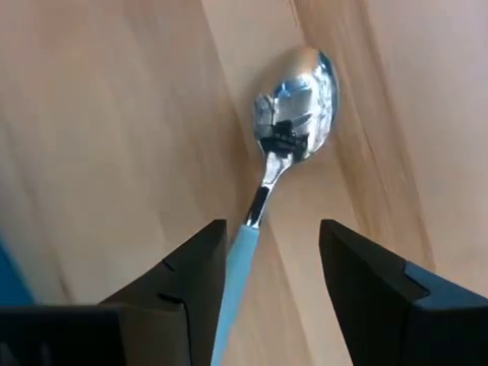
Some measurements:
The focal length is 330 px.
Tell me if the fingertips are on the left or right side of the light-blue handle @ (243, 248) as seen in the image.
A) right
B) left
A
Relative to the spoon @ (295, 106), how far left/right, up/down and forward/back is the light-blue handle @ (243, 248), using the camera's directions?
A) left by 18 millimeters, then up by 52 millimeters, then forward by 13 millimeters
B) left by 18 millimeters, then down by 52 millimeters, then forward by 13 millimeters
B
